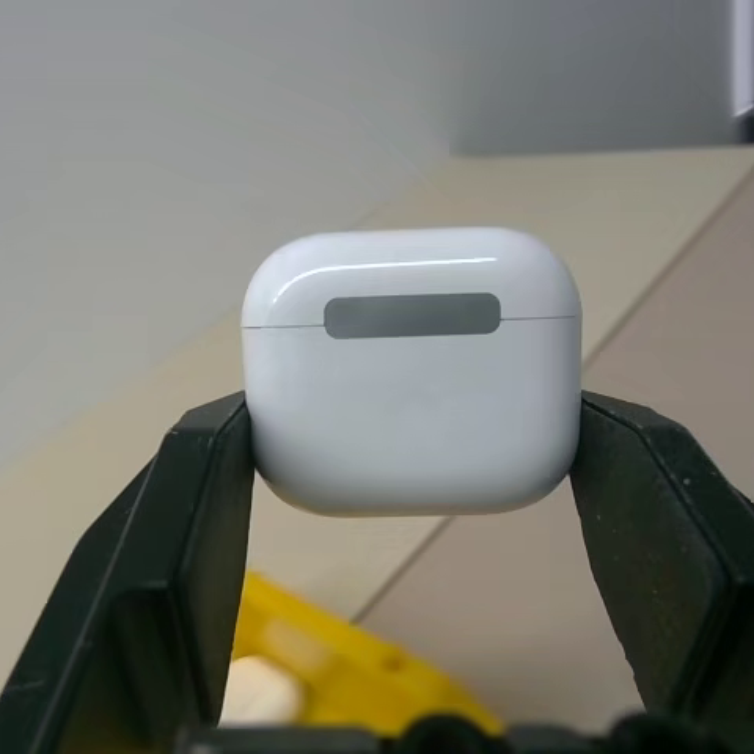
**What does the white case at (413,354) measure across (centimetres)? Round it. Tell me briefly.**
To grasp the white case at (413,354), the gripper must open about 5 cm.

